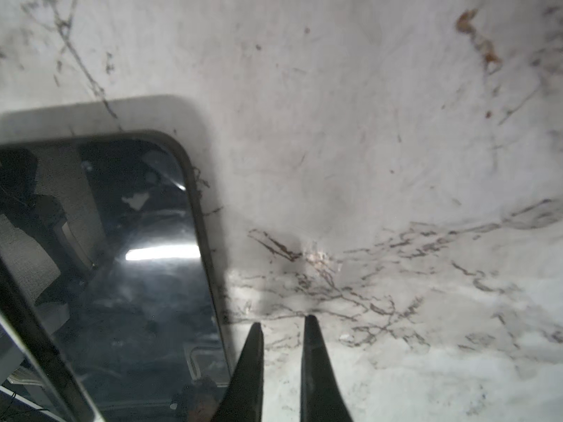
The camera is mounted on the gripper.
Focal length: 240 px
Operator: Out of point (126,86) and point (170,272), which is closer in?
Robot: Point (126,86).
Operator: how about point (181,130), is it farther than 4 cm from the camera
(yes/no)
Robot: Yes.
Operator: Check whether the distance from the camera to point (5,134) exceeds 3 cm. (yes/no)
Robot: Yes.
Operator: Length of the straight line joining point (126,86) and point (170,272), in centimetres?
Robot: 6 cm.
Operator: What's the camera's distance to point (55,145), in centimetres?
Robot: 7 cm.
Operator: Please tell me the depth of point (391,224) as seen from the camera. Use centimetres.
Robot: 9 cm.
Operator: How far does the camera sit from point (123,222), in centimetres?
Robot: 8 cm.
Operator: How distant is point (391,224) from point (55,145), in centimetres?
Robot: 11 cm.
